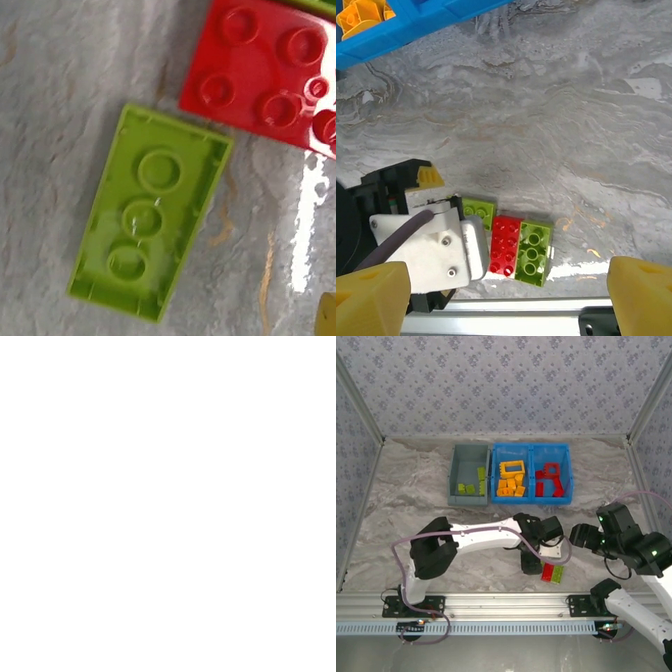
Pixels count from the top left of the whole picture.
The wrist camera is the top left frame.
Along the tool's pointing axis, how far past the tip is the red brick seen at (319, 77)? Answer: ~2.9 cm
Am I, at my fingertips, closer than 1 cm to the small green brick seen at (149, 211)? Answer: No
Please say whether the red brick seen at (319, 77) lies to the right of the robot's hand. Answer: Yes
